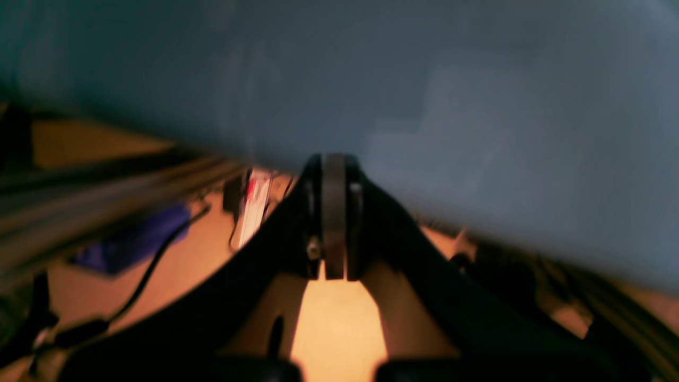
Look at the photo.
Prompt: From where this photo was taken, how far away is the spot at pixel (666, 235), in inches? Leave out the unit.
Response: 6.9

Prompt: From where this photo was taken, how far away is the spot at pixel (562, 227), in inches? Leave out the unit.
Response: 7.0

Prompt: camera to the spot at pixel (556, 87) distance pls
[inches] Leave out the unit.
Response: 6.3

